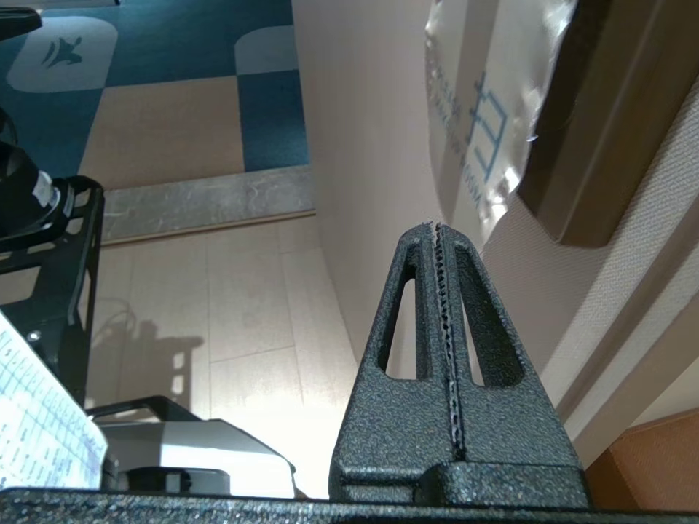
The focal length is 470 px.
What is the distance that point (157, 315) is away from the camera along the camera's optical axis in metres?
1.26

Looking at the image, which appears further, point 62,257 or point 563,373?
point 62,257

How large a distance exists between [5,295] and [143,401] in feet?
1.23

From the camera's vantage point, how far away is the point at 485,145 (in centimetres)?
14.1

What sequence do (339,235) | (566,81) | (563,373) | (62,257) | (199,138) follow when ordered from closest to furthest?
(566,81), (563,373), (62,257), (339,235), (199,138)

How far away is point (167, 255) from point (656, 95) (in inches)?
55.44

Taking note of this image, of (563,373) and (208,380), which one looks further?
(208,380)

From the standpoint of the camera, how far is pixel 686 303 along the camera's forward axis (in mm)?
154

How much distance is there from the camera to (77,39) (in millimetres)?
2485

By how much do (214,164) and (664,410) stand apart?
1539 millimetres

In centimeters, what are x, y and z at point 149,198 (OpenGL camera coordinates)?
(-63.2, 20.3, -154.9)

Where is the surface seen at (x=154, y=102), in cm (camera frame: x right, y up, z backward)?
(-80.1, 66.1, -201.1)

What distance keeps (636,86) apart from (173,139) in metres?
1.89

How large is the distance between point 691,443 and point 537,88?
0.48 meters

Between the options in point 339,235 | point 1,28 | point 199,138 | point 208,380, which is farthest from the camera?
point 199,138

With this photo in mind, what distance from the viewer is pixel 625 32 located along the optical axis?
0.12 m

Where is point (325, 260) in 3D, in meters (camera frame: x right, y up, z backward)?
(-0.065, 0.004, -1.337)

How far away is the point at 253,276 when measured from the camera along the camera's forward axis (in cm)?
132.0

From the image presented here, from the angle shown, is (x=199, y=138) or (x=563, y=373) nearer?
(x=563, y=373)

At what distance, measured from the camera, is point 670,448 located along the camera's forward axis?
0.43 m

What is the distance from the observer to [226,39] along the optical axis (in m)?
2.39

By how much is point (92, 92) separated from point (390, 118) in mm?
2129

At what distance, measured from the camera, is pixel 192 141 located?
5.891ft
